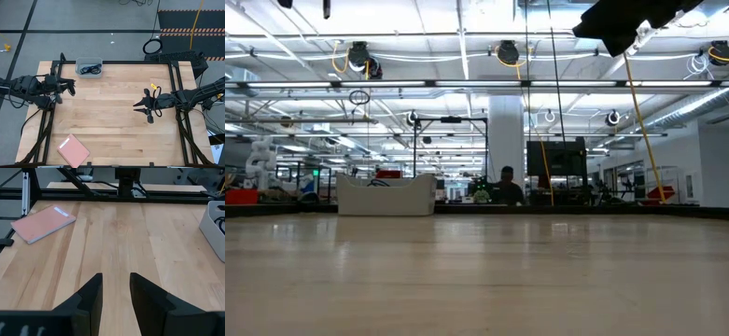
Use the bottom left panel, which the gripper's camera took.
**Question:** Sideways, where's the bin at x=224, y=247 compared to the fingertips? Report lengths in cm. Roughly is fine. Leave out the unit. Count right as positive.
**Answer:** +29

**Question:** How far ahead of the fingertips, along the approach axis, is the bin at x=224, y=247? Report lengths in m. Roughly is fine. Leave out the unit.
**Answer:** 0.26

